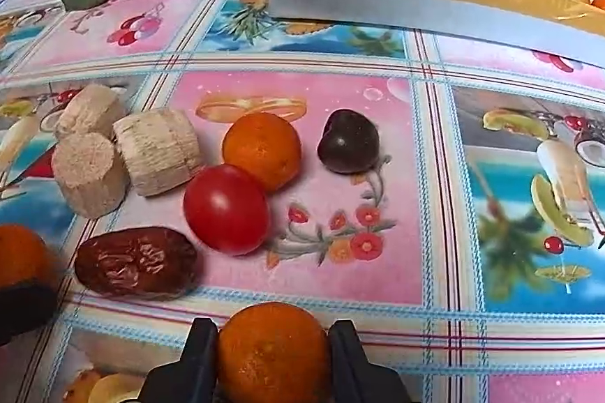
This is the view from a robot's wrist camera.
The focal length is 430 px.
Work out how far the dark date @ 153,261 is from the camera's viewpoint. ~5.3 inches
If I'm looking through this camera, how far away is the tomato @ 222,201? ~5.6 inches
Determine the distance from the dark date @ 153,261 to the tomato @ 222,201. ~1.2 inches
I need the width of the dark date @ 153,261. ~0.9 inches
